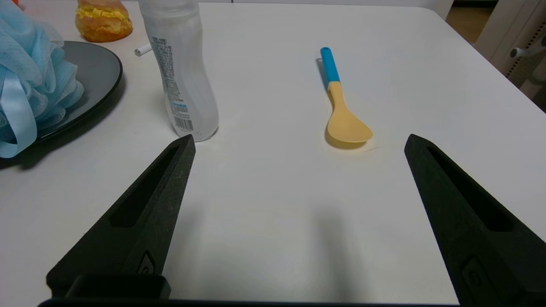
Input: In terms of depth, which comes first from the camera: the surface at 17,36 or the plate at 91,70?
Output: the surface at 17,36
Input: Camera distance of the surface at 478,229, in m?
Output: about 0.078 m
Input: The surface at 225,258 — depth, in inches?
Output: about 6.8 in
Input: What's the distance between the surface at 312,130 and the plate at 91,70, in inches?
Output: about 10.7 in
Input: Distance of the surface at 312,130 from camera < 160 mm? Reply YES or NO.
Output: NO
